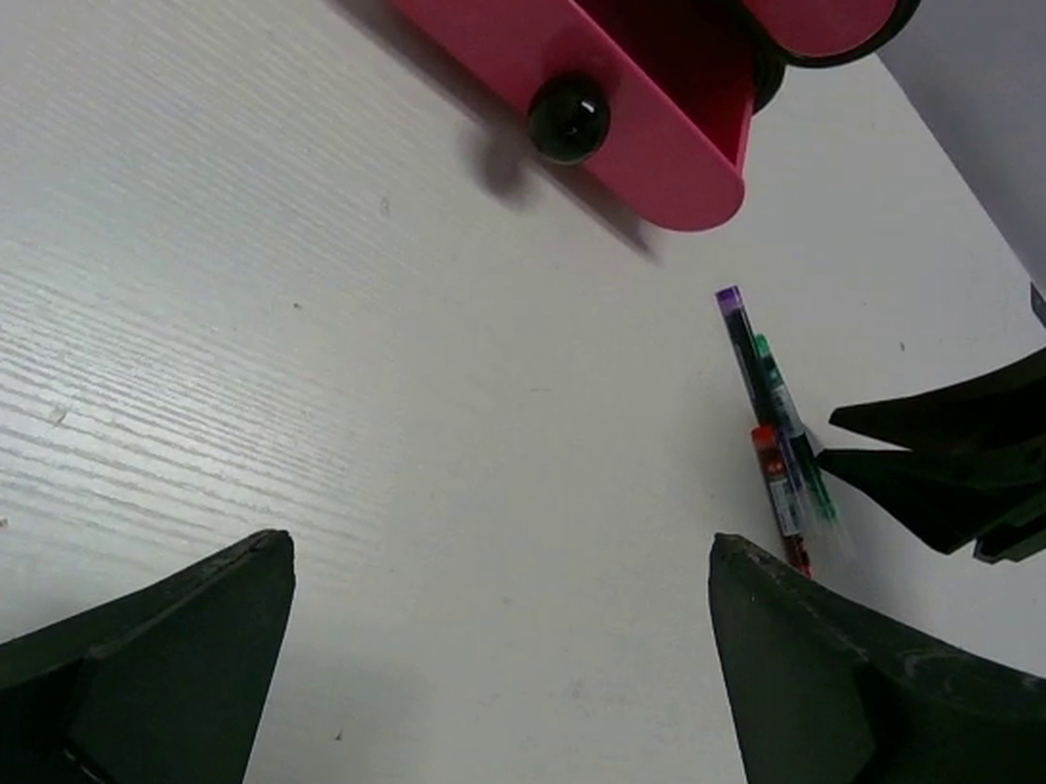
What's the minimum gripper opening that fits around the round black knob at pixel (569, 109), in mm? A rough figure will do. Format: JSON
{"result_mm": 29}
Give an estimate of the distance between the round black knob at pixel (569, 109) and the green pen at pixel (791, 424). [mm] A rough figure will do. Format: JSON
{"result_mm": 211}
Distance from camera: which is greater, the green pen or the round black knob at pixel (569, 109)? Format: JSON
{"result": "green pen"}
